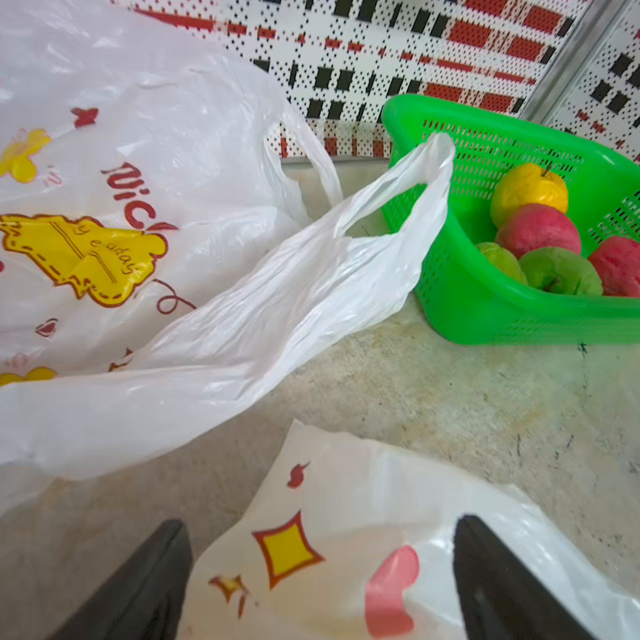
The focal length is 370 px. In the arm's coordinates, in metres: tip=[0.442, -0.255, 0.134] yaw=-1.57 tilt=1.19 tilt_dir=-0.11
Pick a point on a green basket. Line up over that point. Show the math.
Green basket: at (480, 308)
Where the gripper would land: (279, 571)
Gap right in the picture ≈ 0.143 m
Gap up in the picture ≈ 0.167 m
Picture right, in the arm's axes = (cos(yaw), sin(yaw)) = (cos(-1.57), sin(-1.57)) = (0.001, -1.000)
Picture up, in the arm's axes = (-sin(yaw), cos(yaw)) = (1.000, 0.001)
Move = gap right × picture right + gap up × picture up = 0.143 × (0.001, -1.000) + 0.167 × (1.000, 0.001) = (0.167, -0.143) m
Target = tip + move = (0.442, -0.255) + (0.167, -0.143) = (0.609, -0.398) m
Distance to move = √(0.167² + (-0.143)²) = 0.220 m
Lined up before the move (within 0.02 m)? 0.220 ≥ 0.02, so no
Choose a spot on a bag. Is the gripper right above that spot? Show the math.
Bag: at (249, 340)
Where the gripper would land: (279, 571)
Gap right in the picture ≈ -0.023 m
Gap up in the picture ≈ 0.089 m
Picture right, in the arm's axes = (cos(yaw), sin(yaw)) = (cos(-1.57), sin(-1.57)) = (0.001, -1.000)
Picture up, in the arm's axes = (-sin(yaw), cos(yaw)) = (1.000, 0.001)
Move = gap right × picture right + gap up × picture up = -0.023 × (0.001, -1.000) + 0.089 × (1.000, 0.001) = (0.089, 0.023) m
Target = tip + move = (0.442, -0.255) + (0.089, 0.023) = (0.531, -0.232) m
Distance to move = √(0.089² + 0.023²) = 0.092 m
Lined up (within 0.02 m)? 0.092 ≥ 0.02, so no
